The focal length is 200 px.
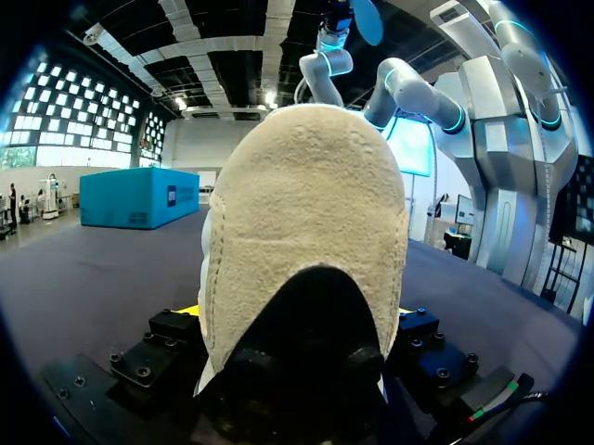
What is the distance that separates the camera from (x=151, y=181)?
0.330 m

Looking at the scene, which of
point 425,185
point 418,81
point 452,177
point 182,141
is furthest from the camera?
point 182,141

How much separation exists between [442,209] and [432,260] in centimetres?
282.4

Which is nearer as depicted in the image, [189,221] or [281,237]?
[281,237]

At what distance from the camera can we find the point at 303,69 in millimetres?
498

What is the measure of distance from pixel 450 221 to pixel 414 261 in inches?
108.71

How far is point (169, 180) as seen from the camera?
16.33 inches

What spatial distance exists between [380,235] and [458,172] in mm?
3277

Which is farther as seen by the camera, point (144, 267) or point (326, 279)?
point (144, 267)

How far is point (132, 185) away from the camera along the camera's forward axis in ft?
1.037

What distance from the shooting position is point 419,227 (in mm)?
2941

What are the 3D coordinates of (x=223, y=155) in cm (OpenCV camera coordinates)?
(-260.1, -261.9, 647.2)

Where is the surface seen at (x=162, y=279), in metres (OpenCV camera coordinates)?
(-0.140, 0.055, 0.169)

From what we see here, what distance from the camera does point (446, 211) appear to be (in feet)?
7.291

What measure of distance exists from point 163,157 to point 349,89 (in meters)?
6.744

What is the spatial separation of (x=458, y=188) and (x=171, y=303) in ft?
10.842

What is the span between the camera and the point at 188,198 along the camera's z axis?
0.571m

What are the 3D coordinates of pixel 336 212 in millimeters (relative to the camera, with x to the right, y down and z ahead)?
(11, -4, 53)

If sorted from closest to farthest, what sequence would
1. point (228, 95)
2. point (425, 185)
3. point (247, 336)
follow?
point (247, 336) < point (425, 185) < point (228, 95)

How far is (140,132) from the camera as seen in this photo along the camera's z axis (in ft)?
14.249

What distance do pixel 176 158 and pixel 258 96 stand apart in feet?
12.184

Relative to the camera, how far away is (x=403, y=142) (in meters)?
1.763
